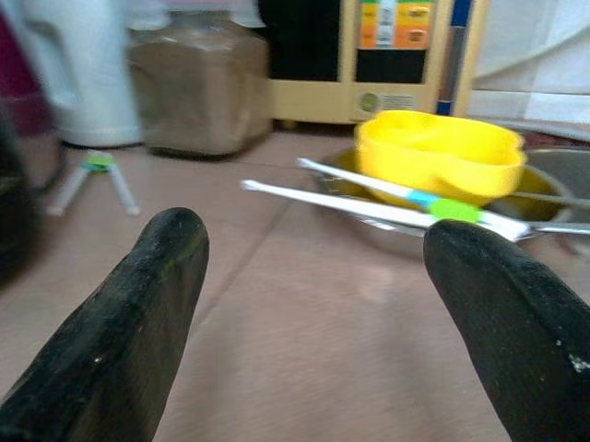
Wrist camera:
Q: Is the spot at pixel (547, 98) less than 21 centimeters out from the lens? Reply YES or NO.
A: NO
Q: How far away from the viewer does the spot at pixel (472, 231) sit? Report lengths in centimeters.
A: About 9 centimeters
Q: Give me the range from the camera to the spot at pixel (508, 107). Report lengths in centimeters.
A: About 50 centimeters
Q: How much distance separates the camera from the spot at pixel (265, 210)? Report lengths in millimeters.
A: About 275 millimeters
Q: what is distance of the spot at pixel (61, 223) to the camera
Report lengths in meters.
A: About 0.26 meters
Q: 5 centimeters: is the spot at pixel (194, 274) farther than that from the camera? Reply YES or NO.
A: YES
